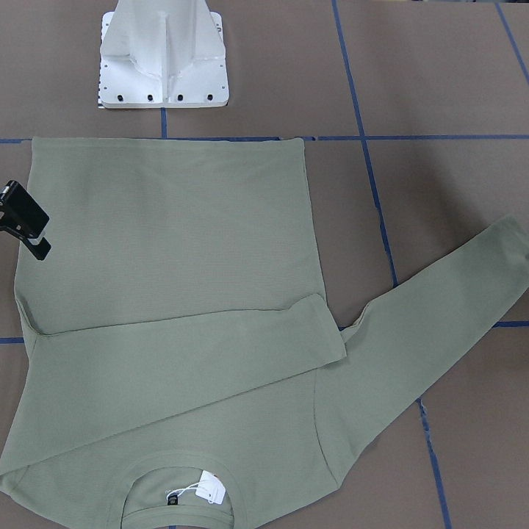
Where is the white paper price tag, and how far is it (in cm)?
(210, 488), 73.8 cm
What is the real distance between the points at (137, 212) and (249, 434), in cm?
43.1
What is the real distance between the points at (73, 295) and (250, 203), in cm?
35.8
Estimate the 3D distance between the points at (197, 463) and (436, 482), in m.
0.357
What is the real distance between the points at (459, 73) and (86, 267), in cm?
91.1
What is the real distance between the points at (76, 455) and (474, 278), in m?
0.732
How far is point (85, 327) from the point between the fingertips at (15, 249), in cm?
26.6
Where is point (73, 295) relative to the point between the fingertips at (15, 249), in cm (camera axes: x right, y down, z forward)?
0.4, 6.8, 25.8
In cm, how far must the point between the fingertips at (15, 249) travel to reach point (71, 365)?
27.0
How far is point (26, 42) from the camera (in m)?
1.086
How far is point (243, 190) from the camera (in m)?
0.959
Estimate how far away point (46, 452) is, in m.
0.746
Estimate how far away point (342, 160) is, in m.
1.006
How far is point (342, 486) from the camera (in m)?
0.749
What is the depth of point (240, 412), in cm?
78.5
